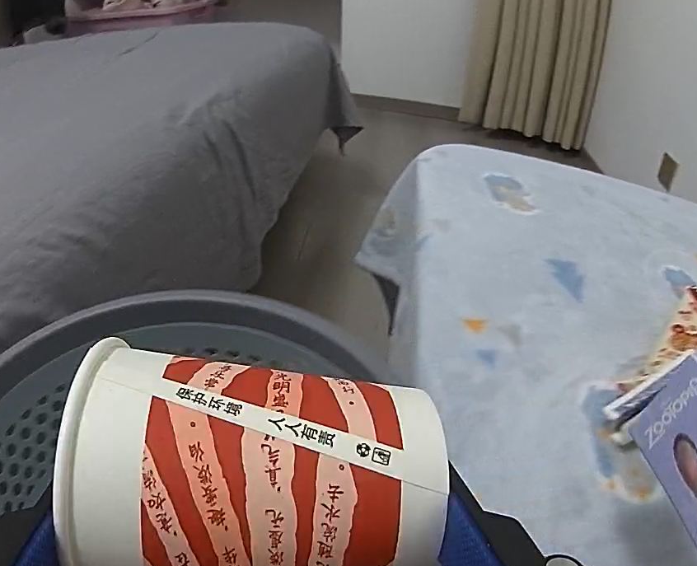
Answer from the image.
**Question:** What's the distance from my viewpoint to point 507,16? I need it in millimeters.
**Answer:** 1694

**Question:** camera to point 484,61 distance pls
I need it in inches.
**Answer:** 71.8

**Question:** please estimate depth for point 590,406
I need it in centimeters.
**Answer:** 28.3

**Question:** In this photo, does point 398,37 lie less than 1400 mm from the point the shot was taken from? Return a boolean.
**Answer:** False

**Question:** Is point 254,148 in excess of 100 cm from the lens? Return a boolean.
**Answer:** False

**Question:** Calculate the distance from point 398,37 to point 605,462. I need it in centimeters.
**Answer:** 202.4

